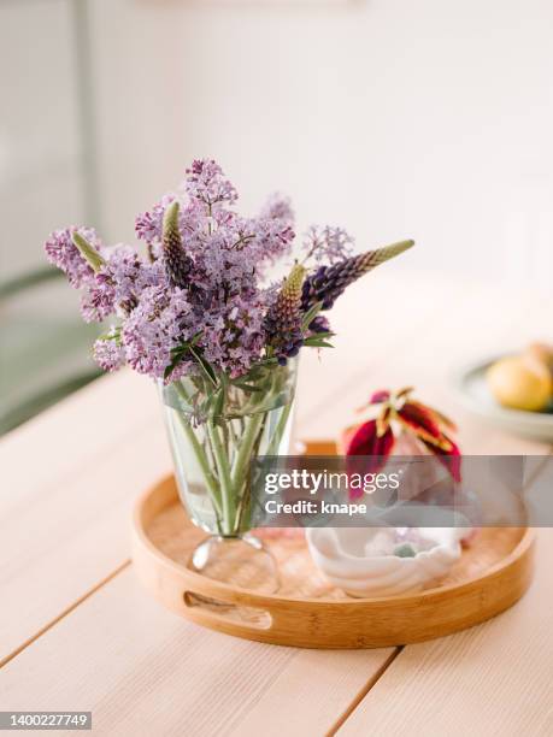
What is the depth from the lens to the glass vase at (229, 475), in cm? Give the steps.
Edges: (237, 380), (272, 592)
True span parallel to the image plane ≈ 21.9 cm
Span in the image = √((272 - 237)² + (592 - 380)²) = 215 px
Focal length ≈ 1030 px
Distance from the camera = focal length · true span / span in the image = 1030 · 21.9 / 215 = 104.9 cm
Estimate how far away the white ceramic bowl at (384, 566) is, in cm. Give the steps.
Edges: (309, 555), (461, 555)
True span parallel to the image plane ≈ 15.9 cm
Span in the image = 461 - 309 = 152 px
Distance from the camera = focal length · true span / span in the image = 1030 · 15.9 / 152 = 107.7 cm
